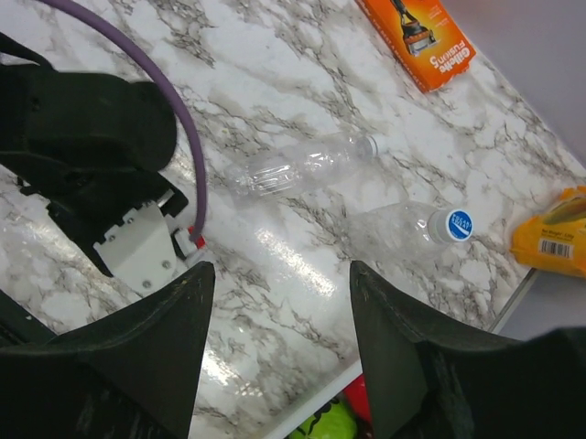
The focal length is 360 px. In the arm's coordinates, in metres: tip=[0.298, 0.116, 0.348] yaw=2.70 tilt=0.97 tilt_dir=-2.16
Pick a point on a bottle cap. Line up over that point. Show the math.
Bottle cap: at (452, 226)
Spot straight below the gripper: (239, 257)
Error right in the picture ~ 0.171 m
Error up in the picture ~ 0.027 m
Picture right, in the arm's axes = (cos(yaw), sin(yaw)) = (cos(2.70), sin(2.70)) = (-0.904, 0.427)
Picture up, in the arm's axes = (-sin(yaw), cos(yaw)) = (-0.427, -0.904)
Move = error right * picture right + error up * picture up = 0.171 * (-0.904, 0.427) + 0.027 * (-0.427, -0.904) = (-0.166, 0.049) m
Goal = tip + move = (0.298, 0.116) + (-0.166, 0.049) = (0.132, 0.165) m
Length of the move = sqrt((-0.166)**2 + 0.049**2) = 0.173 m
Lined up to begin with (within 0.02 m)? 0.173 >= 0.02, so no
